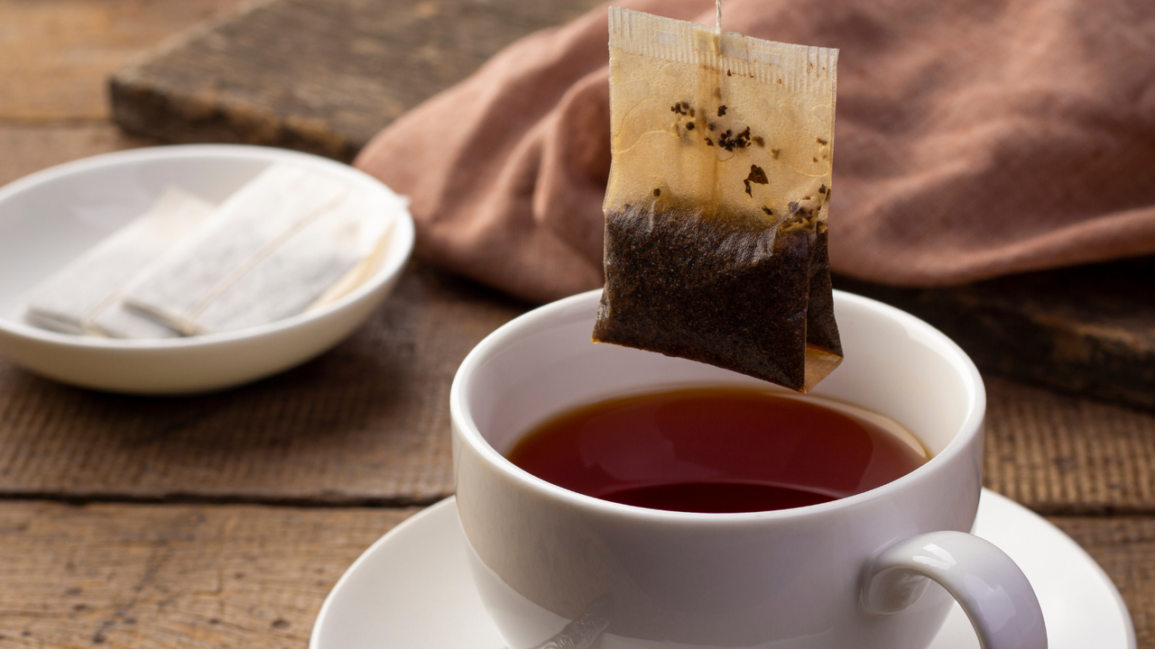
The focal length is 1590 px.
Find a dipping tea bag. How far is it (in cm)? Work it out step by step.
Position in the image: (721, 197)
Endpoints: (697, 24), (742, 370)
Size in pixels = √((742 - 697)² + (370 - 24)²) = 349 px
True size ≈ 5.8 cm
Depth = focal length × true size / size in pixels = 1590 × 5.8 / 349 = 26.4 cm
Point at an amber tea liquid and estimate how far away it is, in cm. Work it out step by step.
Position in the image: (718, 451)
Endpoints: (511, 451), (927, 454)
Size in pixels = √((927 - 511)² + (454 - 451)²) = 416 px
True size ≈ 8.3 cm
Depth = focal length × true size / size in pixels = 1590 × 8.3 / 416 = 31.7 cm
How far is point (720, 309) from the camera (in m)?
0.268
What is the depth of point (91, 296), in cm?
44.0
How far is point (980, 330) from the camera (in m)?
0.418
